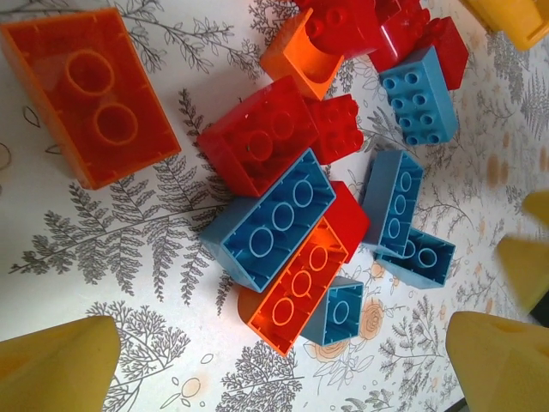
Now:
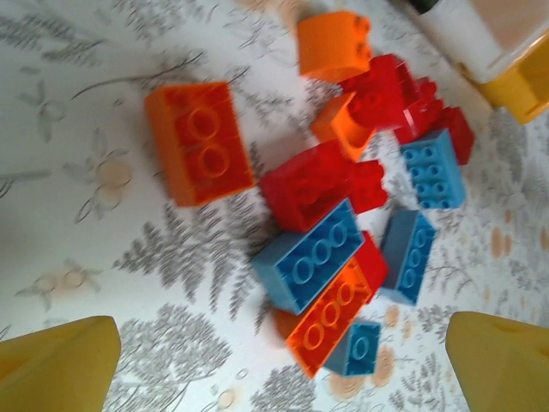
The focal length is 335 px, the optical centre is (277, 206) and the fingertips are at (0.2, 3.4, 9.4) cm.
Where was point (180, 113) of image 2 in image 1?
[48, 62]
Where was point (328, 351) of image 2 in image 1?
[303, 322]
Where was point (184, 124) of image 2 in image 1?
[60, 77]
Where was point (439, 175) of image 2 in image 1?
[426, 105]
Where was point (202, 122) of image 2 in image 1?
[89, 71]
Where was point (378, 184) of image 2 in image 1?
[352, 124]
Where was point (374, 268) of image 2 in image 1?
[351, 224]
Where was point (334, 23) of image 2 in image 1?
out of view
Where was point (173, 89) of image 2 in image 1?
[26, 27]
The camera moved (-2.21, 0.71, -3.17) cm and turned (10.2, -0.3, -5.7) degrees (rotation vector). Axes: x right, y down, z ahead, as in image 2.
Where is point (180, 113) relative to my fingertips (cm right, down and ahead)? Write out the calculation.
In image 1: (48, 62)
Lens distortion: small
Without the rotation = (48, 62) rotated by (-10.2, 0.3, 5.7) degrees = (76, 109)
Parallax in x = 76 - 180 = -104 px
Pixels from centre = 76 - 277 = -201 px
Depth = (focal length * move right - pixels from centre * move ahead) / parallax = (335 * (-2.21) - (-201) * (-3.17)) / (-104) = (-740.35 - 637.17) / (-104) = -1377.52 / (-104) = 13.2 cm
Right of the camera = (x - centre x) * depth / focal length = (180 - 277) * 13.2 / 335 = -3.8 cm
Down from the camera = (y - centre y) * depth / focal length = (113 - 206) * 13.2 / 335 = -3.7 cm
From the fingertips = (right, down, depth) - fingertips = (-3.8, -3.7, 13.2) - (0.2, 3.4, 9.4) = (-4.0, -7.1, 3.8) cm
If I closed now, would that point be between the fingertips? no
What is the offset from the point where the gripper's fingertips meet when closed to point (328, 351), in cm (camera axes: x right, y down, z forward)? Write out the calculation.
In image 1: (303, 322)
Lens distortion: small
Without the rotation = (303, 322) rotated by (-10.2, 0.3, 5.7) degrees = (291, 396)
Parallax in y = 396 - 351 = 45 px
Pixels from centre = 396 - 206 = 190 px
Depth = (focal length * move down - pixels from centre * move ahead) / parallax = (335 * 0.71 - 190 * (-3.17)) / 45 = (237.85 - (-602.3)) / 45 = 840.15 / 45 = 18.7 cm
Right of the camera = (x - centre x) * depth / focal length = (328 - 277) * 18.7 / 335 = 2.8 cm
Down from the camera = (y - centre y) * depth / focal length = (351 - 206) * 18.7 / 335 = 8.1 cm
From the fingertips = (right, down, depth) - fingertips = (2.8, 8.1, 18.7) - (0.2, 3.4, 9.4) = (2.6, 4.7, 9.3) cm
If I closed now, would that point be between the fingertips? no
